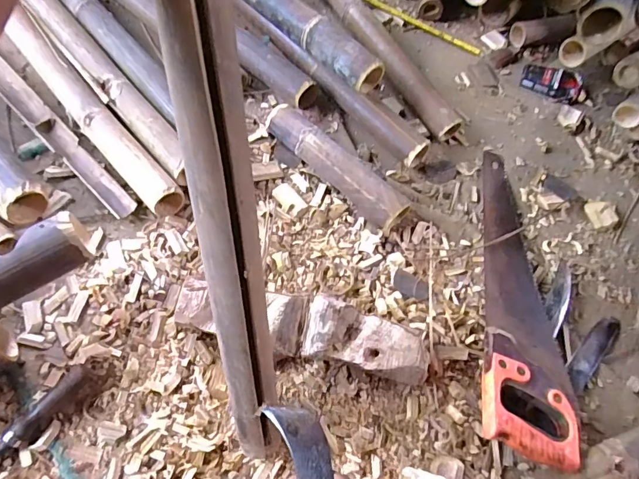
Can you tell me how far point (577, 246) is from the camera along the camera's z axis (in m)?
0.73

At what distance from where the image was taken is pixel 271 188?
0.69 m

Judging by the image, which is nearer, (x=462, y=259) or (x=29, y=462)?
(x=29, y=462)

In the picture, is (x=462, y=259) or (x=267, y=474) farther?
(x=462, y=259)

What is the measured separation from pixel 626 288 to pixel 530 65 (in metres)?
0.46

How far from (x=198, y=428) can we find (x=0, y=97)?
0.64m

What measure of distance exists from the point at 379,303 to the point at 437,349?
0.334 ft

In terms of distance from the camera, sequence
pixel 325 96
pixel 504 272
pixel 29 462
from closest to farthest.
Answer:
pixel 29 462 → pixel 504 272 → pixel 325 96

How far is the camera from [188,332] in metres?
0.58

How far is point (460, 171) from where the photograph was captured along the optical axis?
30.08 inches

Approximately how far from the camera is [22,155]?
66.0cm

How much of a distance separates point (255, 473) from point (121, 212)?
40.5 cm

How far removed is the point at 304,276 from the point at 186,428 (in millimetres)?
252

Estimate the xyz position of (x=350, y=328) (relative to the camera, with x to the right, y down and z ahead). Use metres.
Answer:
(0.041, 0.118, 0.574)

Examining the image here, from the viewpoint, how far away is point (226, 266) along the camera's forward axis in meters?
0.39

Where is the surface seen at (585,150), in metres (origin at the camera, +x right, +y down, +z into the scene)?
(0.494, -0.165, 0.820)

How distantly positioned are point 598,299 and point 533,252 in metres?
0.12

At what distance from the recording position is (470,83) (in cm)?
87.0

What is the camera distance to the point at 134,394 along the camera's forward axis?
536 millimetres

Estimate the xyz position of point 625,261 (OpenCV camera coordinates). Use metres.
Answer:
(0.500, 0.036, 0.724)

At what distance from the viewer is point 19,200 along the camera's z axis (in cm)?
56.7

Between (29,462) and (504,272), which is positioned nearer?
(29,462)

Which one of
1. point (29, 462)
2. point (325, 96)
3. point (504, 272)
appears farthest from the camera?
point (325, 96)
